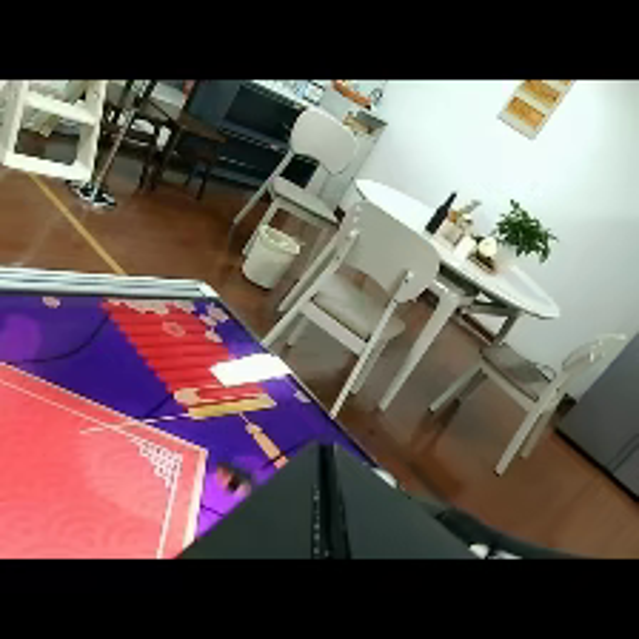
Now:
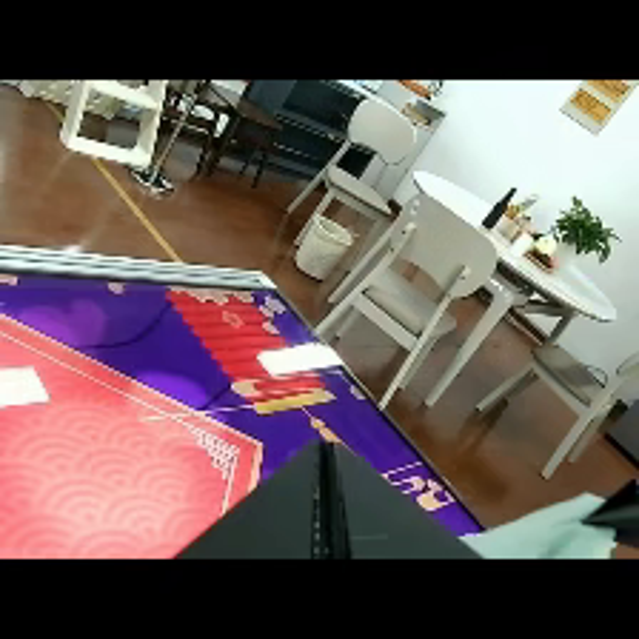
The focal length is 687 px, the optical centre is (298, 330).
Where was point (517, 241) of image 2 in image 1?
[460, 244]
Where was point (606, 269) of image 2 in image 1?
[546, 269]
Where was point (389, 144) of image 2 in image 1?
[331, 153]
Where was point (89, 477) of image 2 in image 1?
[25, 492]
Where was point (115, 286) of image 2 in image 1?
[50, 300]
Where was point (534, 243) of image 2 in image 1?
[477, 246]
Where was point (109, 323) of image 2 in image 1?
[45, 337]
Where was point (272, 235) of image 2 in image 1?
[220, 246]
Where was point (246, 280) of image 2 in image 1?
[186, 289]
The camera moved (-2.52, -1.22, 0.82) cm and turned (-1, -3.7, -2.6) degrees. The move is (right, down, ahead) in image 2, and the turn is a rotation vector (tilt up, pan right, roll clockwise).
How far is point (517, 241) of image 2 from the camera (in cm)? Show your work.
In image 1: (460, 244)
Lens distortion: small
Corrected for the turn = (460, 244) rotated by (1, 3.7, 2.6) degrees = (512, 239)
Parallax in x = 512 - 517 = -5 px, too small to triangulate
Depth by eye ≈ 338.2 cm
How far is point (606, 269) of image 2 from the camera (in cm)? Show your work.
In image 1: (546, 269)
Lens distortion: small
Corrected for the turn = (546, 269) rotated by (1, 3.7, 2.6) degrees = (601, 268)
Parallax in x = 601 - 606 = -5 px, too small to triangulate
Depth by eye ≈ 493.4 cm
